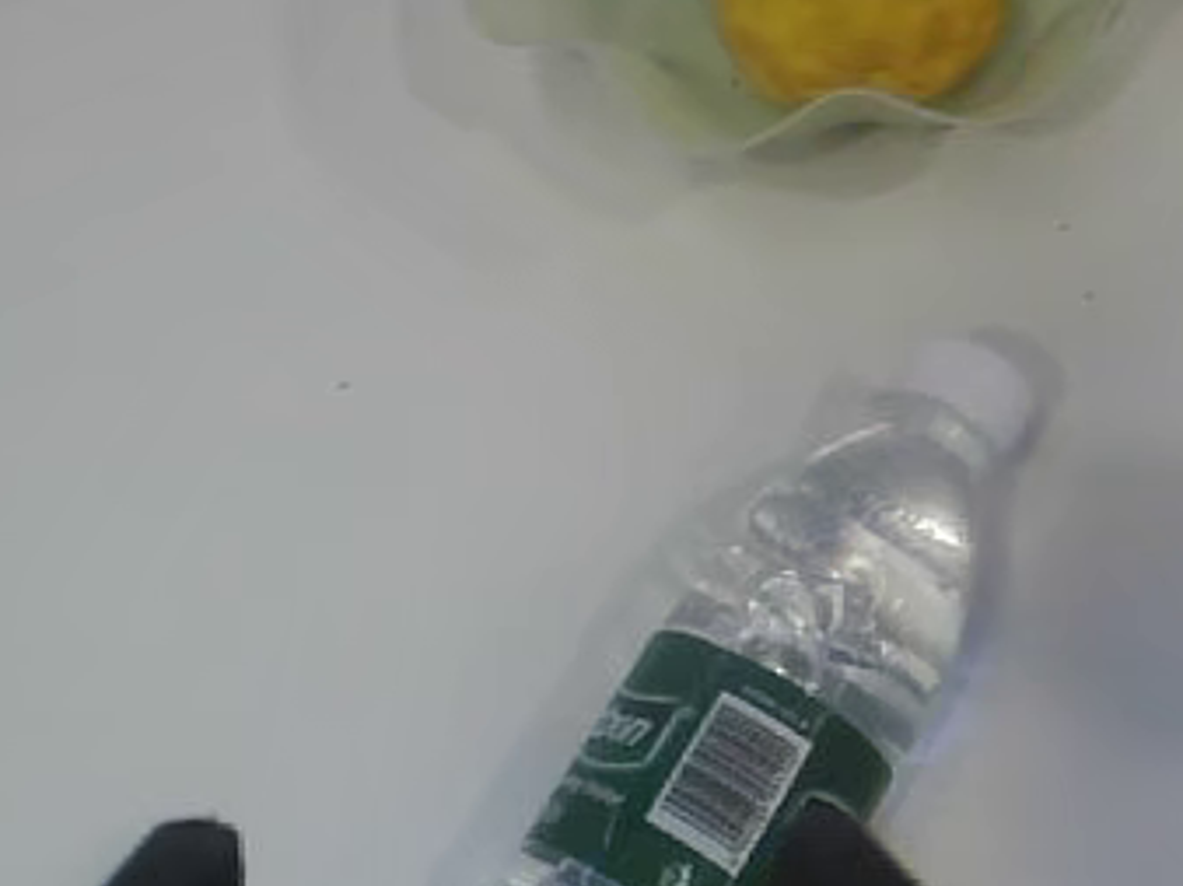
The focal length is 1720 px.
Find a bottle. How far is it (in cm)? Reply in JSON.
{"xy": [796, 667], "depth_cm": 35.4}
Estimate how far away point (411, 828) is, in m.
0.419
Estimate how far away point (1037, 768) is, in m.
0.389
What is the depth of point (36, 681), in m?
0.463
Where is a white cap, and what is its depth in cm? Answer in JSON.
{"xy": [967, 376], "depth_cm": 38.8}
